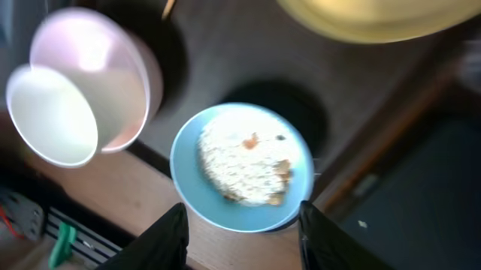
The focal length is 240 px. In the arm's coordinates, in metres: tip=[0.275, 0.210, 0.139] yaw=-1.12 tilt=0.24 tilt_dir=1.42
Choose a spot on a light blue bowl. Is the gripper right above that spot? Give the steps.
Light blue bowl: pixel (237, 217)
Spot straight below the gripper: (269, 128)
Error right in the picture: about -0.026 m
Error up in the picture: about -0.088 m
Picture right, in the arm's axes = (cos(yaw), sin(yaw)) = (cos(-1.12), sin(-1.12)) = (0.436, -0.900)
Picture up, in the arm's axes = (-sin(yaw), cos(yaw)) = (0.900, 0.436)
Move = error right * picture right + error up * picture up = -0.026 * (0.436, -0.900) + (-0.088) * (0.900, 0.436) = (-0.091, -0.015) m
Goal = tip + move = (0.275, 0.210) + (-0.091, -0.015) = (0.184, 0.195) m
Distance to move = sqrt((-0.091)^2 + (-0.015)^2) = 0.092 m
Lined up (within 0.02 m)? 0.092 >= 0.02, so no
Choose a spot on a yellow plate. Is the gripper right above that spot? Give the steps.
Yellow plate: pixel (355, 21)
Spot straight below the gripper: (269, 128)
Error right in the picture: about 0.064 m
Error up in the picture: about 0.090 m
Picture right, in the arm's axes = (cos(yaw), sin(yaw)) = (cos(-1.12), sin(-1.12)) = (0.436, -0.900)
Picture up, in the arm's axes = (-sin(yaw), cos(yaw)) = (0.900, 0.436)
Move = error right * picture right + error up * picture up = 0.064 * (0.436, -0.900) + 0.090 * (0.900, 0.436) = (0.109, -0.018) m
Goal = tip + move = (0.275, 0.210) + (0.109, -0.018) = (0.384, 0.192) m
Distance to move = sqrt(0.109^2 + (-0.018)^2) = 0.110 m
Lined up (within 0.02 m)? 0.110 >= 0.02, so no
